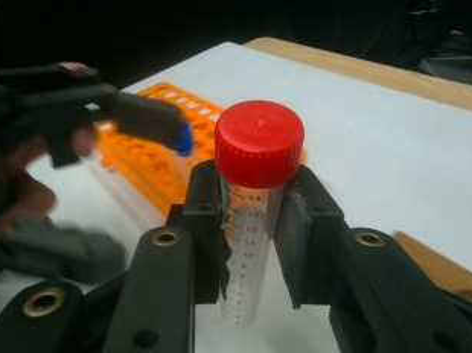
In reality, the red cap at (258, 151) is 1.7cm wide.
The estimated depth of the orange rack at (137, 154) from the camera is 32.7cm.
Between the red cap at (258, 151) and the blue cap at (183, 143), the one closer to the camera is the red cap.
